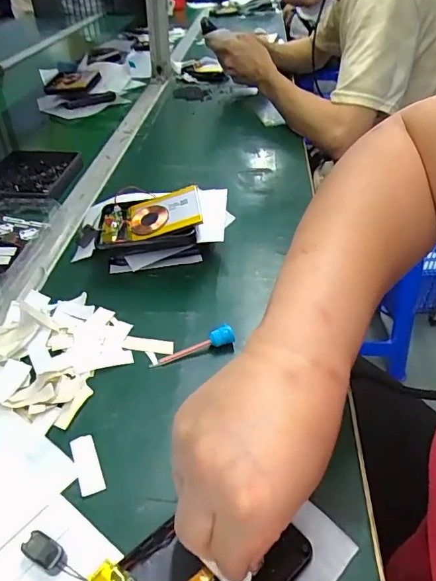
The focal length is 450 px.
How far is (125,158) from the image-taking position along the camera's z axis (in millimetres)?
733

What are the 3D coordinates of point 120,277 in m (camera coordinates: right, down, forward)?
(-0.105, -0.014, 0.485)

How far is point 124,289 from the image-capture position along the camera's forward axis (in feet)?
1.526

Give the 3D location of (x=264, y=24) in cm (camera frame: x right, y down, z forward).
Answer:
(20.9, -120.0, 204.8)

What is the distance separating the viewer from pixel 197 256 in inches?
19.89

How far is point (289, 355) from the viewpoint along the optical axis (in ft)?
0.763

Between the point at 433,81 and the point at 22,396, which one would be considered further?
the point at 433,81

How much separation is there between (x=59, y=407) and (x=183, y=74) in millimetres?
988

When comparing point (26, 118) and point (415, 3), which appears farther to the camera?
point (26, 118)

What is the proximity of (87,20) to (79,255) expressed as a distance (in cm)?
200.0

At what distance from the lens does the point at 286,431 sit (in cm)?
21.0

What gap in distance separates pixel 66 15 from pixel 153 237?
2.043 m

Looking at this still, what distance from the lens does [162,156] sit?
0.736m

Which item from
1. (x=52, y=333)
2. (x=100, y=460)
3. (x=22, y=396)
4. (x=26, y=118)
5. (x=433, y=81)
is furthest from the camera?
(x=26, y=118)

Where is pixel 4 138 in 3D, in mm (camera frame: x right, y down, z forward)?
(-532, -378, 1132)

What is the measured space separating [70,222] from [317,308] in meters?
0.405

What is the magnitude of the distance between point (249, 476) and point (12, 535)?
6.79 inches

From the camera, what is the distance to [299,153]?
0.751 meters

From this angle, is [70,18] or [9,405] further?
[70,18]

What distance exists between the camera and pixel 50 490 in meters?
0.299

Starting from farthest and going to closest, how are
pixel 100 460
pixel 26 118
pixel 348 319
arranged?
pixel 26 118, pixel 100 460, pixel 348 319

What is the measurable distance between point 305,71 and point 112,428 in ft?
3.874

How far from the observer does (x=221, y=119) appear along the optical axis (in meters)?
0.894
